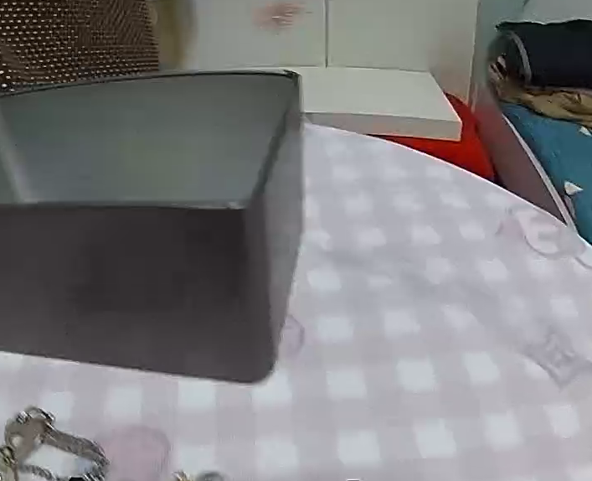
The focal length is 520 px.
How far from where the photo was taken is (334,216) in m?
0.230

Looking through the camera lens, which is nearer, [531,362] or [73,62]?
[531,362]

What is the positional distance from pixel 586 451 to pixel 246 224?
0.128m

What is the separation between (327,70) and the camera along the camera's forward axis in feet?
4.061

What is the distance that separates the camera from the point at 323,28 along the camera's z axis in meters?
1.214

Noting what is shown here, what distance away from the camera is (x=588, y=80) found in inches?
37.49

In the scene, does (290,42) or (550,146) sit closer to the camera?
(550,146)

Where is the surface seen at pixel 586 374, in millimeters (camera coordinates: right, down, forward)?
(108, 41, 163)

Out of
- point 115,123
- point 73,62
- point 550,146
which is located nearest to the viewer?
point 115,123

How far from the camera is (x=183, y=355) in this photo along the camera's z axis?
0.508 feet

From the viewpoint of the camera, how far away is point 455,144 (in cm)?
103.8

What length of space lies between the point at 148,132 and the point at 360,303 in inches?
4.35

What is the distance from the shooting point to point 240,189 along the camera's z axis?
223 millimetres

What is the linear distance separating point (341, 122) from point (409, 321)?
35.71 inches

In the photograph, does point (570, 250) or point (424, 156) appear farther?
point (424, 156)

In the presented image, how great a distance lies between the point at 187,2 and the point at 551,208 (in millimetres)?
925

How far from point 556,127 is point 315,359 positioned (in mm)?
991

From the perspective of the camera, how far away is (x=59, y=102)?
20.2cm

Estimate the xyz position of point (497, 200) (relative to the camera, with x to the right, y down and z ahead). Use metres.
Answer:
(0.100, -0.023, 0.244)

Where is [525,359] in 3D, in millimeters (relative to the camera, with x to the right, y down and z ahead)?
(83, 37, 168)

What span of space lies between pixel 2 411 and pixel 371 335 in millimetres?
131

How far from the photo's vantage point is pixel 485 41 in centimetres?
116.8

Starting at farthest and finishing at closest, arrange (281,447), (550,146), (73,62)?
(550,146), (73,62), (281,447)
